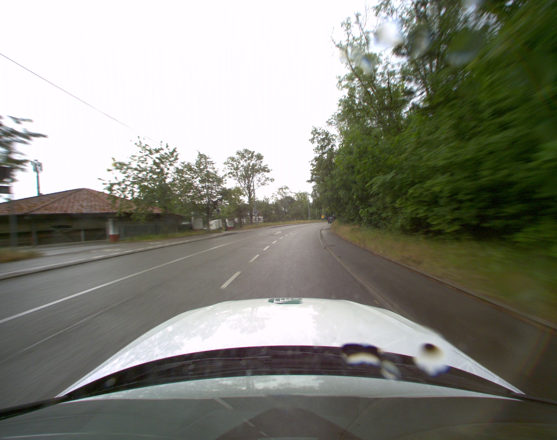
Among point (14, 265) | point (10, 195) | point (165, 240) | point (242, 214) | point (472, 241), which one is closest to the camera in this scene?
point (472, 241)

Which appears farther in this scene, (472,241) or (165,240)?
(165,240)

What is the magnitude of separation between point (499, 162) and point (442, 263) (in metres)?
2.33

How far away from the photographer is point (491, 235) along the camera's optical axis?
589 cm

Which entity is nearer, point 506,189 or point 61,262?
point 506,189

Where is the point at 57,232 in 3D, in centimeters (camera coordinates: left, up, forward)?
(1853, -113, 1720)

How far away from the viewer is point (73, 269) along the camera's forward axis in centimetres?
646

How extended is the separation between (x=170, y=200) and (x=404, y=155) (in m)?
17.3

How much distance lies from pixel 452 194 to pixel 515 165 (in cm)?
261

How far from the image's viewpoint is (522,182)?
12.9 ft

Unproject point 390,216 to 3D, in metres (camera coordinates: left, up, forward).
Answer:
(-5.35, 0.10, 10.28)

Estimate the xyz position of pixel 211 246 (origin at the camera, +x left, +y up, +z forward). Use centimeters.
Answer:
(400, -153, 1184)

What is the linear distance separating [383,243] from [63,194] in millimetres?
30620

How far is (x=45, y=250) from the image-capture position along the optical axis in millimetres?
9048

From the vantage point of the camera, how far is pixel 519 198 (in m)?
4.43

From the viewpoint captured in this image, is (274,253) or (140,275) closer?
(140,275)

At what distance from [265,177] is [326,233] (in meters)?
28.8

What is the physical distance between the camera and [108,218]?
63.2 feet

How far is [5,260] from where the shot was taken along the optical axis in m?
7.65

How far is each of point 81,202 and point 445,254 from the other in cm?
2782

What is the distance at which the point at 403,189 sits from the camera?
7.78m

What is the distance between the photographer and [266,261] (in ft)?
24.7

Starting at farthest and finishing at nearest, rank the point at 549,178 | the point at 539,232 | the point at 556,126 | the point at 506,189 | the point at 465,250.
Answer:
1. the point at 465,250
2. the point at 506,189
3. the point at 539,232
4. the point at 549,178
5. the point at 556,126
